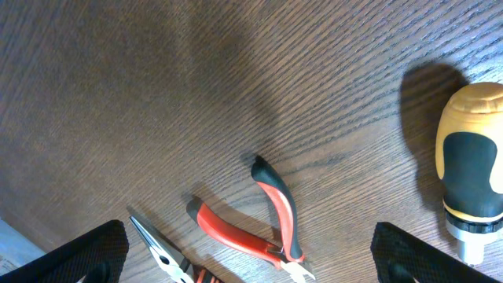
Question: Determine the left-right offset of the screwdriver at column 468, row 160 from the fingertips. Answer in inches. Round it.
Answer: Right: 4 in

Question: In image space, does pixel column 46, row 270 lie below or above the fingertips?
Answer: Below

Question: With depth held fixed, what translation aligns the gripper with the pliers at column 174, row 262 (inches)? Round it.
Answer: Left: 2 in, down: 4 in

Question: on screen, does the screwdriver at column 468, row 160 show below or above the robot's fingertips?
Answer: Above

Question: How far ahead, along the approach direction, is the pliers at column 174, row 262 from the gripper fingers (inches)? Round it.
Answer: 3 in

